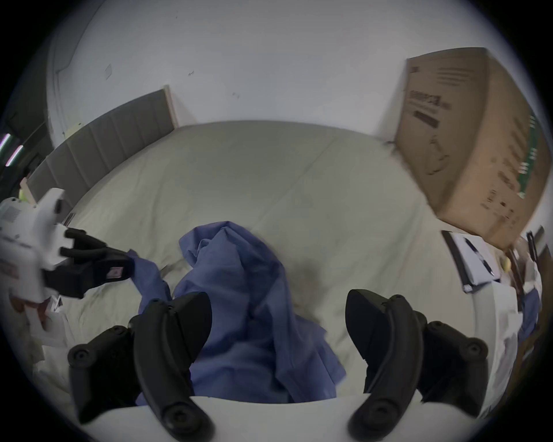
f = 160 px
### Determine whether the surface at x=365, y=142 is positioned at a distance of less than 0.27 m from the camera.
No

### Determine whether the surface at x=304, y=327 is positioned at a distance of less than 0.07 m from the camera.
No

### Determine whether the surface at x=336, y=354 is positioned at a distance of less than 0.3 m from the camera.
Yes

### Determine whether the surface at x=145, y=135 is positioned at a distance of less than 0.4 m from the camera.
No

